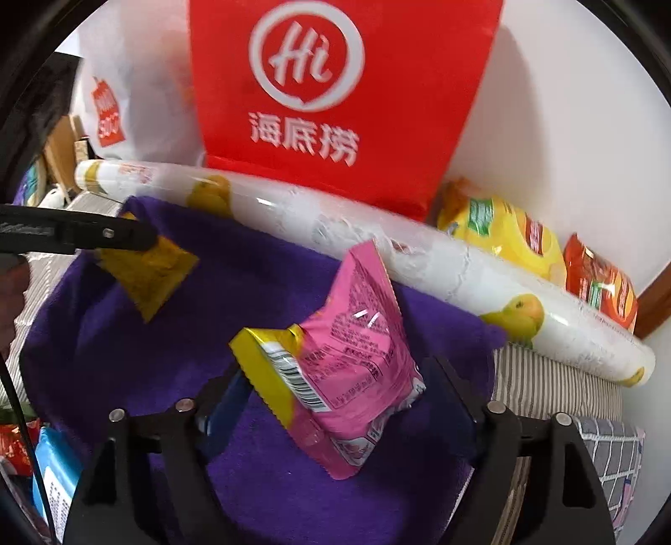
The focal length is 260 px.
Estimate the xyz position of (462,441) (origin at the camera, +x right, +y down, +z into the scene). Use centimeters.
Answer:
(4.0, 5.1, 6.6)

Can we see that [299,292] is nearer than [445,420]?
No

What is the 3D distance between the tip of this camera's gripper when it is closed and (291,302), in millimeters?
67

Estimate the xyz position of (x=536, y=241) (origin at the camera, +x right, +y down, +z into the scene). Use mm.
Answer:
(199, -44, 205)

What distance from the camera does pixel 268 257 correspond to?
18.1cm

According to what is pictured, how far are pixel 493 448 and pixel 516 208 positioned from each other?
255 mm

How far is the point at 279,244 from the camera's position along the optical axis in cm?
17.6

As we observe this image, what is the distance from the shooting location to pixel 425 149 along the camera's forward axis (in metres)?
0.146

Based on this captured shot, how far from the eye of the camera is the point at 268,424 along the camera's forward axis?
0.136 meters

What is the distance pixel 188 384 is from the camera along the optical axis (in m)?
0.141

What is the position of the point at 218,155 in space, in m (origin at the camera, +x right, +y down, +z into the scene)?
(-0.120, -0.127, 0.211)

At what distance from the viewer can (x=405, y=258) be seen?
0.516 ft

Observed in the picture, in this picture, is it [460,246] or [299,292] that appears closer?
[460,246]

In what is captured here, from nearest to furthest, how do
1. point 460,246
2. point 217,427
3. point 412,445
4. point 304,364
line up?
point 217,427 → point 304,364 → point 412,445 → point 460,246

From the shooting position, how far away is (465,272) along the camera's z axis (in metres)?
0.154

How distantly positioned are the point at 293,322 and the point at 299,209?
0.076 meters

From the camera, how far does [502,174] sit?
23.2 cm

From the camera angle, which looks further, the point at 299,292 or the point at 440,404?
the point at 299,292

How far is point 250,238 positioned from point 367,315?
110 millimetres

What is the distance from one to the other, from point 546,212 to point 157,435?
0.386 meters

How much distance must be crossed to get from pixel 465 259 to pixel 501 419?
0.377 ft

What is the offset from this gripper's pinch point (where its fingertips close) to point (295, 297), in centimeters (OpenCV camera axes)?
(-3.3, -2.8, 5.2)

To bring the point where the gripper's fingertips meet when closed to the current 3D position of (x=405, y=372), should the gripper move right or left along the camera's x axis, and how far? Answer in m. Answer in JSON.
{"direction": "right", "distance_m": 0.030}

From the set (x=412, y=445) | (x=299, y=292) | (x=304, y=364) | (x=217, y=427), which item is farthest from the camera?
(x=299, y=292)

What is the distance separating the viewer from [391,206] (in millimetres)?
190

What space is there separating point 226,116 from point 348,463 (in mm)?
269

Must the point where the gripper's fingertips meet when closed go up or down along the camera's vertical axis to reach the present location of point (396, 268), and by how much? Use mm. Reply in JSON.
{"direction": "up", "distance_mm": 47}
